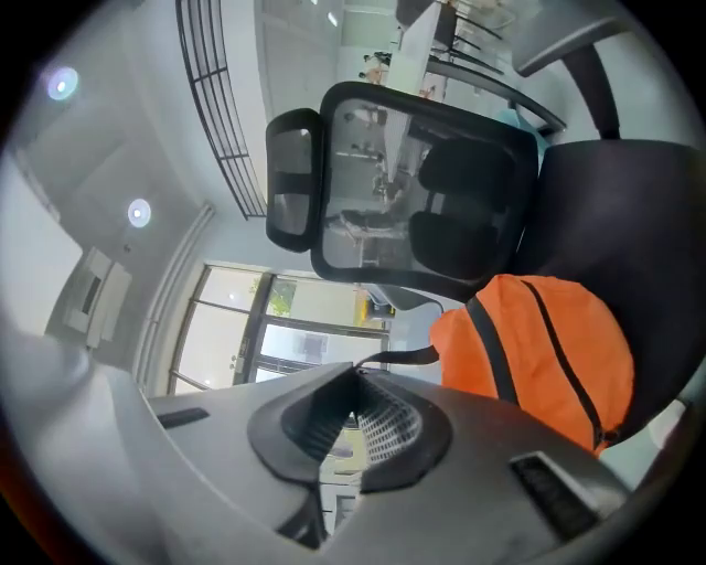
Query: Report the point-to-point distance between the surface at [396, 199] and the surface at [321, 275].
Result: Roughly 0.306 metres
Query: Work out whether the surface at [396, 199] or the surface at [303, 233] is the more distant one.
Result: The surface at [303, 233]
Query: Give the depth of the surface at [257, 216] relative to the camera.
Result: Roughly 3.650 metres
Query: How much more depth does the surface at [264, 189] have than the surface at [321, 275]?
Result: Roughly 2.256 metres
